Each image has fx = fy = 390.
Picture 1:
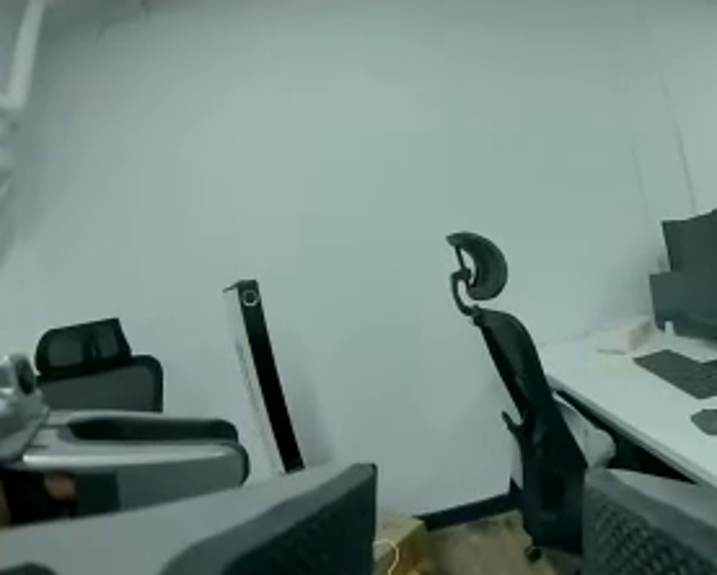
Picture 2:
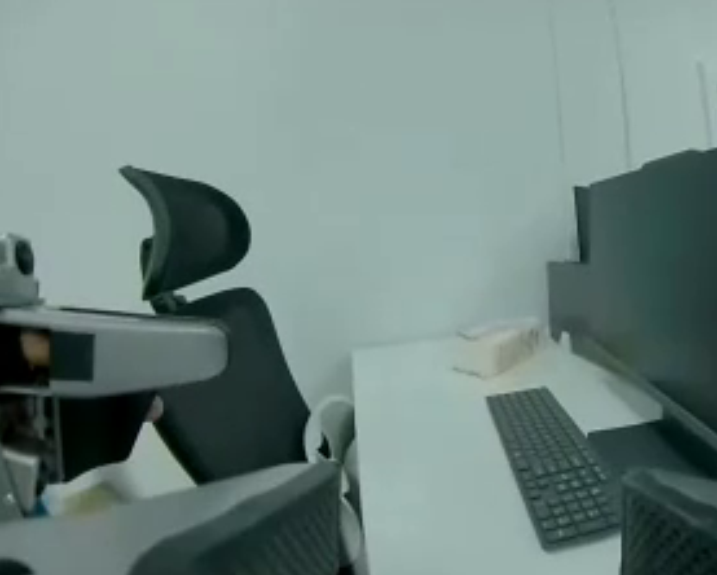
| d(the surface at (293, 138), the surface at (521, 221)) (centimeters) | 82 |
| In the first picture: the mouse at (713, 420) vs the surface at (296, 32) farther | surface at (296, 32) |
